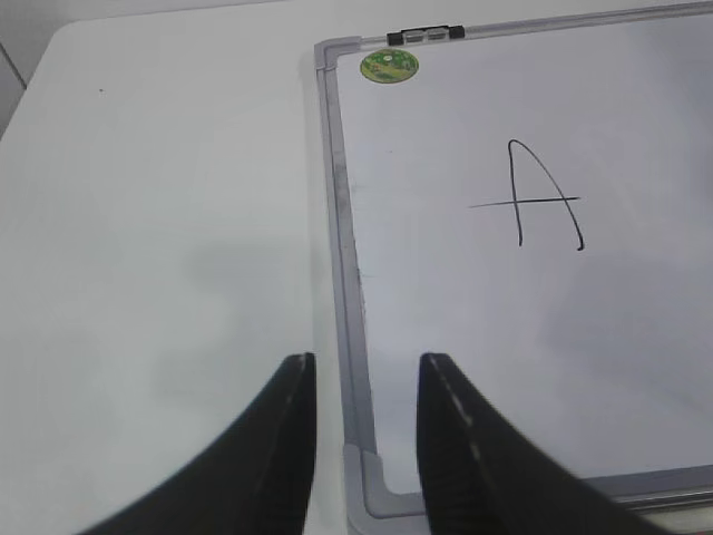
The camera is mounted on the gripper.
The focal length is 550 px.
Input: Give the 3D distance separating the spot at pixel column 17, row 32 and the spot at pixel column 566, row 45. Use a full sentence.
Output: Measured point to point, the spot at pixel column 17, row 32 and the spot at pixel column 566, row 45 are 60.4 cm apart.
Input: Is it the case that the spot at pixel column 547, row 136 is closer to the camera than the spot at pixel column 17, row 32? (yes/no)
Output: yes
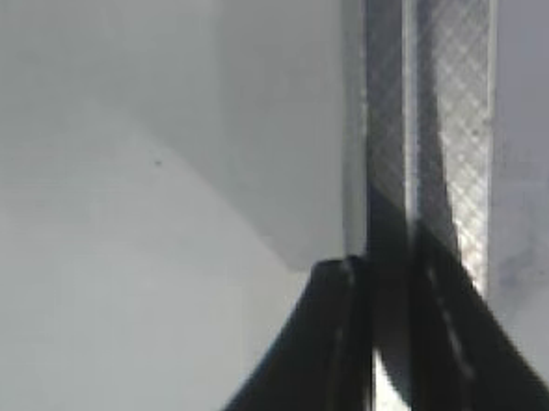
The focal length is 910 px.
Input: Give the 3D distance separating the spot at pixel column 538, row 287 and the spot at pixel column 75, row 400. Use a full sentence.
Output: Measured point to point, the spot at pixel column 538, row 287 and the spot at pixel column 75, row 400 are 6.6 cm apart.
Input: Is it the case that the spot at pixel column 471, row 203 is closer to the camera than the spot at pixel column 334, row 356? (yes/no)
Output: no
